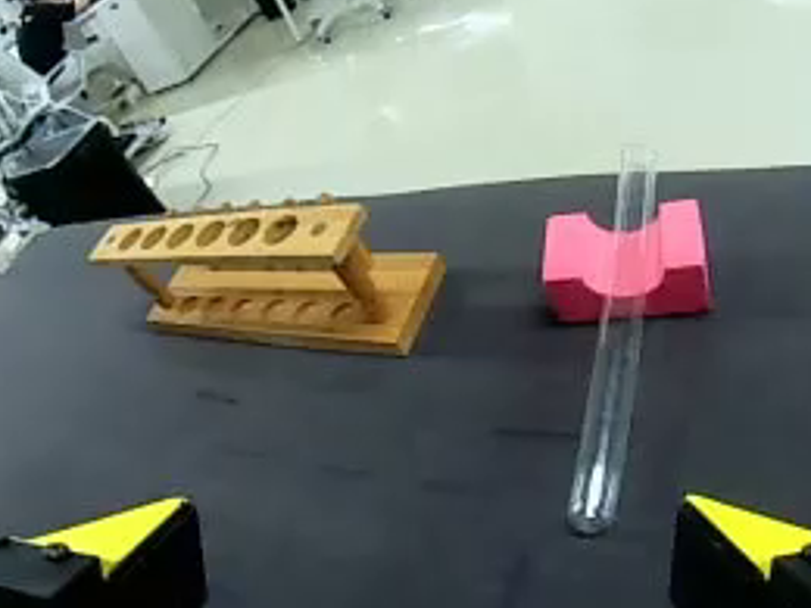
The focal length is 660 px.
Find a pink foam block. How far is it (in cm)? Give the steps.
Position in the image: (581, 254)
Edges: (545, 268), (704, 255)
Span in the image = sqrt((704 - 545)^2 + (268 - 255)^2) = 160 px
Actual span: about 7.7 cm
Depth = focal length * actual span / span in the image = 660 * 7.7 / 160 = 31.8 cm
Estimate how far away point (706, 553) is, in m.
0.094
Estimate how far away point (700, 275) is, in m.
0.295
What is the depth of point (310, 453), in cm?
34.3
